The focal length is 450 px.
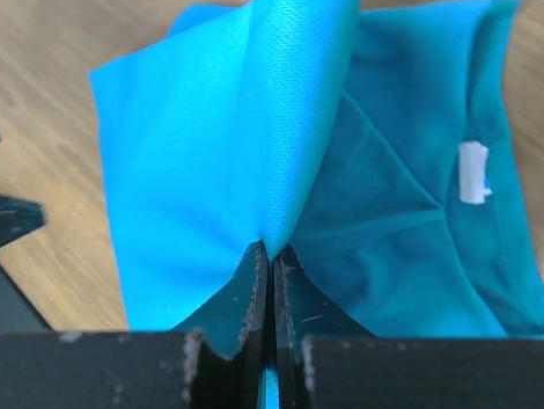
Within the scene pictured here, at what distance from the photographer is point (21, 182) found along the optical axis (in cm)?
38.0

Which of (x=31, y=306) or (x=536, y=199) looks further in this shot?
(x=31, y=306)

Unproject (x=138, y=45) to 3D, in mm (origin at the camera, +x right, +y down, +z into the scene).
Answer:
(-89, -106, 307)

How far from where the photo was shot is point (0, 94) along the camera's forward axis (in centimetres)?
37.3

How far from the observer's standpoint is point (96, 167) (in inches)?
13.40

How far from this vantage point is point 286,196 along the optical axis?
148 millimetres

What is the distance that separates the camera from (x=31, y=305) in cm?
40.1

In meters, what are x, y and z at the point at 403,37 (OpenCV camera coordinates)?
(0.065, -0.083, 0.230)

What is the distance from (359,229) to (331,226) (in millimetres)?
15

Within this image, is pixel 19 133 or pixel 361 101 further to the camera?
pixel 19 133

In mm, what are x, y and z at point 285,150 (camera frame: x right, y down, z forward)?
(4, -18, 147)

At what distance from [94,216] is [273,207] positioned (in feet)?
0.795

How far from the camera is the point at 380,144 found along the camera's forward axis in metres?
0.242

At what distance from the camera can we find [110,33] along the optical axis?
0.316 meters

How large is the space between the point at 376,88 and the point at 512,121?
0.067m

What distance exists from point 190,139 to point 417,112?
0.424 feet

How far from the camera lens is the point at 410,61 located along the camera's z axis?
231 millimetres

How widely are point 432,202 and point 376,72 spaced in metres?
0.072

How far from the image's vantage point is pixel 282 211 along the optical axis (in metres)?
0.149

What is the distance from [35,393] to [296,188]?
117 millimetres

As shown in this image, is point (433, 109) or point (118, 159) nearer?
point (433, 109)
